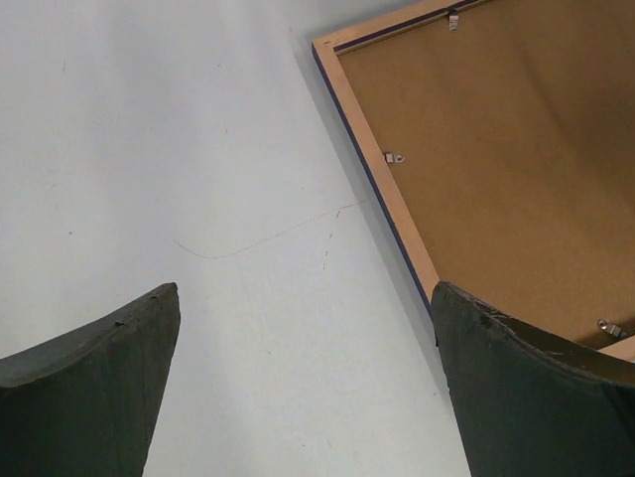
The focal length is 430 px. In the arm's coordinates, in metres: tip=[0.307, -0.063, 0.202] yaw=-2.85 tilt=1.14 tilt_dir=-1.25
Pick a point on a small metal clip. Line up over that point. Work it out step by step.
Small metal clip: at (611, 328)
Spot straight below the gripper: (326, 328)
Error right in the picture ≈ 0.215 m
Error up in the picture ≈ -0.003 m
Picture right, in the arm's axes = (cos(yaw), sin(yaw)) = (cos(-2.85), sin(-2.85)) = (-0.958, -0.287)
Picture up, in the arm's axes = (-sin(yaw), cos(yaw)) = (0.287, -0.958)
Move = error right × picture right + error up × picture up = 0.215 × (-0.958, -0.287) + (-0.003) × (0.287, -0.958) = (-0.207, -0.059) m
Goal = tip + move = (0.307, -0.063) + (-0.207, -0.059) = (0.100, -0.122) m
Length of the move = √((-0.207)² + (-0.059)²) = 0.215 m
Lined up before the move (within 0.02 m)? 0.215 ≥ 0.02, so no
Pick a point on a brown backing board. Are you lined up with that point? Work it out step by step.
Brown backing board: at (550, 109)
Spot straight below the gripper: (326, 328)
Error right in the picture ≈ 0.196 m
Error up in the picture ≈ 0.181 m
Picture right, in the arm's axes = (cos(yaw), sin(yaw)) = (cos(-2.85), sin(-2.85)) = (-0.958, -0.287)
Picture up, in the arm's axes = (-sin(yaw), cos(yaw)) = (0.287, -0.958)
Move = error right × picture right + error up × picture up = 0.196 × (-0.958, -0.287) + 0.181 × (0.287, -0.958) = (-0.136, -0.230) m
Goal = tip + move = (0.307, -0.063) + (-0.136, -0.230) = (0.171, -0.293) m
Length of the move = √((-0.136)² + (-0.230)²) = 0.267 m
Lined up (within 0.02 m)? 0.267 ≥ 0.02, so no
